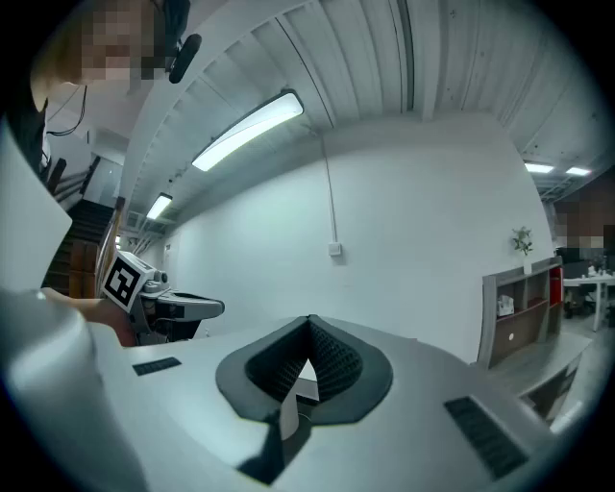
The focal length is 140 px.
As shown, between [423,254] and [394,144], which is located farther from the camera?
[394,144]

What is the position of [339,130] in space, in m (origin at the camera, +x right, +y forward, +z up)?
(0.310, 1.209, 1.155)

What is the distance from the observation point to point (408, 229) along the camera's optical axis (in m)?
0.861

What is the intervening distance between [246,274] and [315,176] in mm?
1145

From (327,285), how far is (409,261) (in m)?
0.591

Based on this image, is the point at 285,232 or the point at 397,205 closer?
the point at 397,205

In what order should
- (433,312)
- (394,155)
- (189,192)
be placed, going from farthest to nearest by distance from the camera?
(189,192) > (394,155) > (433,312)

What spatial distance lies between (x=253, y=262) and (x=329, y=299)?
80.1 cm

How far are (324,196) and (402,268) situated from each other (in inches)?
31.35

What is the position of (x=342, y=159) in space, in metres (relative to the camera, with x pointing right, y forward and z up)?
(0.297, 1.144, 0.760)

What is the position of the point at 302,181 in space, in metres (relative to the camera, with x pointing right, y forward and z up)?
(-0.059, 1.273, 0.597)

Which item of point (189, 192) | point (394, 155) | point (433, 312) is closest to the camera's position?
point (433, 312)

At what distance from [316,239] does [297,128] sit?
1.187 meters

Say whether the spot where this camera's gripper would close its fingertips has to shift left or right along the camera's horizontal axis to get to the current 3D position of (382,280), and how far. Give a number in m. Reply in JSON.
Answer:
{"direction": "right", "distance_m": 0.497}

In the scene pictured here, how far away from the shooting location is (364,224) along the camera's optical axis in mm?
992

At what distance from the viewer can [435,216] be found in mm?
792

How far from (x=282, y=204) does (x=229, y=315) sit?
1330 millimetres

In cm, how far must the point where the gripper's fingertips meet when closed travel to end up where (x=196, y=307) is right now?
17.5

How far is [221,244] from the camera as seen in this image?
1.625 metres

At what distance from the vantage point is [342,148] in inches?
45.76

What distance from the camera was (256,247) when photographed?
1368 millimetres

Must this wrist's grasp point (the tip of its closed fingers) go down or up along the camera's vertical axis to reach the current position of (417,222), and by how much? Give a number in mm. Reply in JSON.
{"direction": "up", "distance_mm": 211}

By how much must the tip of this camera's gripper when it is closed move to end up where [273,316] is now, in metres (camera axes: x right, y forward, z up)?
(-0.299, 1.064, -0.564)

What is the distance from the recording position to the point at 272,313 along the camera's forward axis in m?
1.177

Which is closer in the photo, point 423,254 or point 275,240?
point 423,254

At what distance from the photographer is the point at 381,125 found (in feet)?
3.415

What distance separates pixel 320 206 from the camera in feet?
3.793
